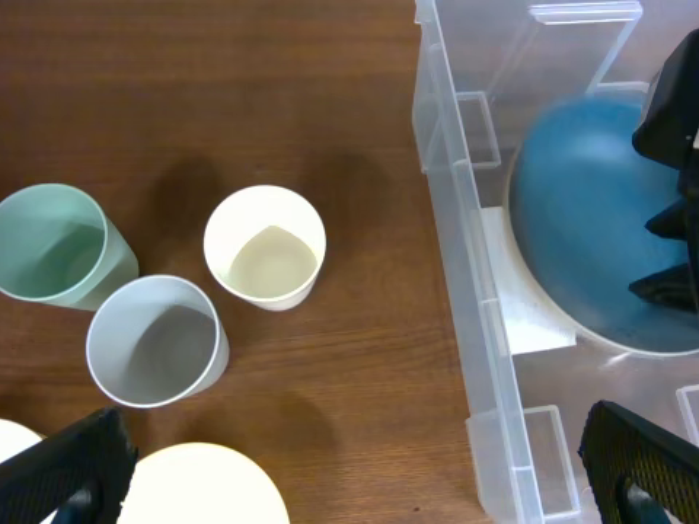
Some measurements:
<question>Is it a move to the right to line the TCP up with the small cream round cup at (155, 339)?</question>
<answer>No</answer>
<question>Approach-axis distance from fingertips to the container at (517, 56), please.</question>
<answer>About 35.2 centimeters</answer>
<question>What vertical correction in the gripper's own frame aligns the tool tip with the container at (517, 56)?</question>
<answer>5.5 centimeters up</answer>
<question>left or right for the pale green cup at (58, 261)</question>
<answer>Left</answer>
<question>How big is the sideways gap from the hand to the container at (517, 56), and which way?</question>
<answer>12.7 centimeters right</answer>
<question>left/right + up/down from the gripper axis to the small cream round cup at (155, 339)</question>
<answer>15.2 centimeters left, then 13.0 centimeters down</answer>
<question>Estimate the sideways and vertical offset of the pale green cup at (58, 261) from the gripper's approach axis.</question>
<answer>22.8 centimeters left, then 8.1 centimeters down</answer>
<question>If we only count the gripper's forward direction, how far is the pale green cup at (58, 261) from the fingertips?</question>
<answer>About 24.5 centimeters</answer>
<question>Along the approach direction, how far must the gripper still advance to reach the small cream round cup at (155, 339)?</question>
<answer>About 21.4 centimeters</answer>
